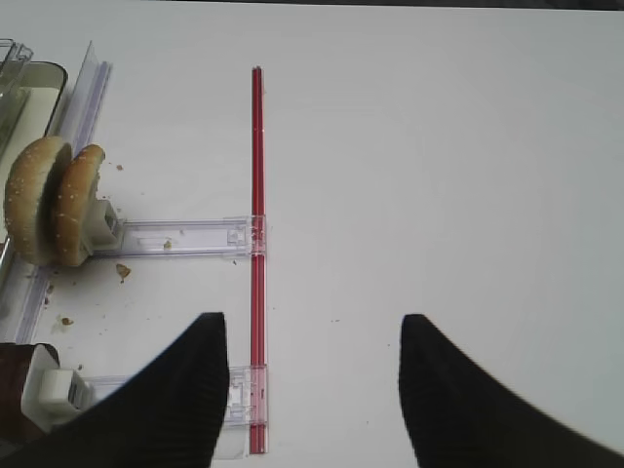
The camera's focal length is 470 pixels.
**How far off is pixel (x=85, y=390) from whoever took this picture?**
The distance from the camera to pixel (x=85, y=390) is 30.6 centimetres.

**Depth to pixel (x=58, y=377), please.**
Measured from the camera, pixel (x=58, y=377) is 28.2 centimetres away.

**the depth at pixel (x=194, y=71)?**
Pixel (x=194, y=71) lies at roughly 53.2 centimetres from the camera.

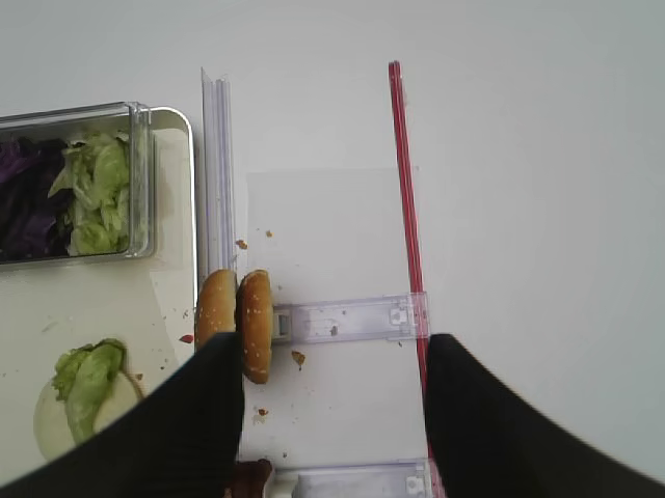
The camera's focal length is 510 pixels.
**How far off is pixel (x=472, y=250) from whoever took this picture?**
The distance from the camera to pixel (x=472, y=250) is 43.1 centimetres.

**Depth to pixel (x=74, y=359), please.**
Measured from the camera, pixel (x=74, y=359) is 42.6 centimetres away.

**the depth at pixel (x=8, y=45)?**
Pixel (x=8, y=45) lies at roughly 51.8 centimetres from the camera.

